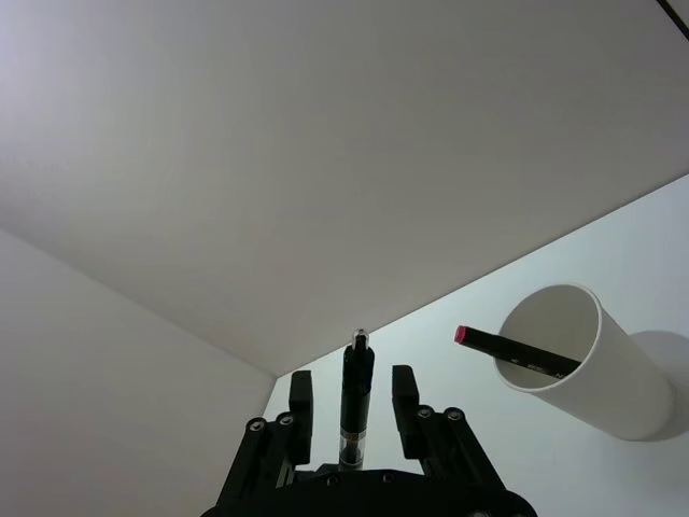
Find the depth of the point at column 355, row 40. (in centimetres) 40.0 cm
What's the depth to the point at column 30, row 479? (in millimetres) 720 mm
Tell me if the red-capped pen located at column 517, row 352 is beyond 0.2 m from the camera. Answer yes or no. yes
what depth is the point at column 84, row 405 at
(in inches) 31.3 in
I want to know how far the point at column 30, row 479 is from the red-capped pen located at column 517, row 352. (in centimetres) 83.5 cm
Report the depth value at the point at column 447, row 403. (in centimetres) 51.0 cm
